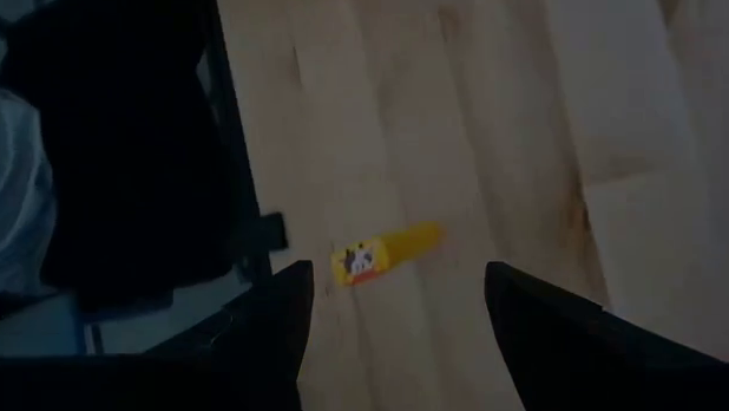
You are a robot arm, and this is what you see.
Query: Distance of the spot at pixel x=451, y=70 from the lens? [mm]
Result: About 207 millimetres
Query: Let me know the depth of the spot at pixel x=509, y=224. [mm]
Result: About 198 millimetres
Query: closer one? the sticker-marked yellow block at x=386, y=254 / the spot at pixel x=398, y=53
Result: The sticker-marked yellow block at x=386, y=254
